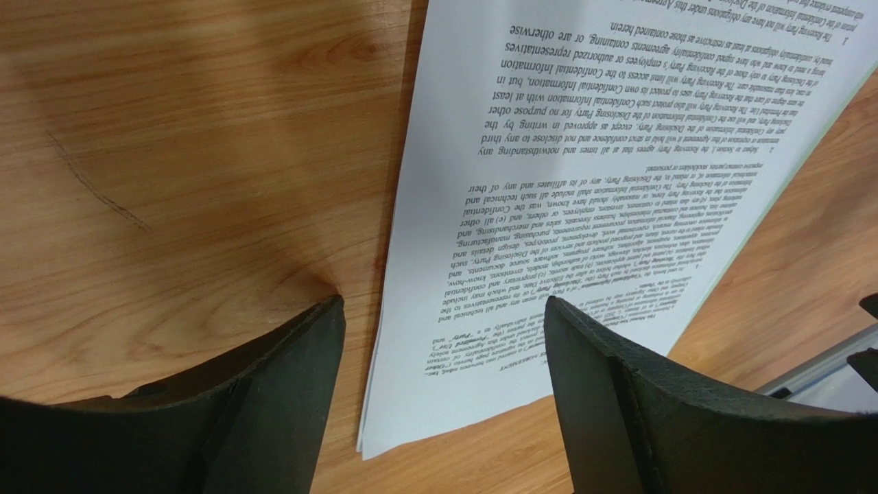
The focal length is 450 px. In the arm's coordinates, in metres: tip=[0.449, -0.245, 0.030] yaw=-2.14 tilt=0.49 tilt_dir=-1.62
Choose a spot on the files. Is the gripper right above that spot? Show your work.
Files: at (578, 155)
Spot straight below the gripper: (425, 280)
Offset right in the image: about 0.057 m
Offset up in the image: about 0.039 m
Image right, in the arm's axes = (cos(yaw), sin(yaw)) = (cos(-2.14), sin(-2.14)) = (-0.539, -0.842)
Image up, in the arm's axes = (-sin(yaw), cos(yaw)) = (0.842, -0.539)
Move = offset right * image right + offset up * image up = 0.057 * (-0.539, -0.842) + 0.039 * (0.842, -0.539) = (0.002, -0.069) m
Goal = tip + move = (0.449, -0.245) + (0.002, -0.069) = (0.451, -0.314) m
Distance to move = sqrt(0.002^2 + (-0.069)^2) = 0.069 m
Lined up (within 0.02 m)? 0.069 >= 0.02, so no
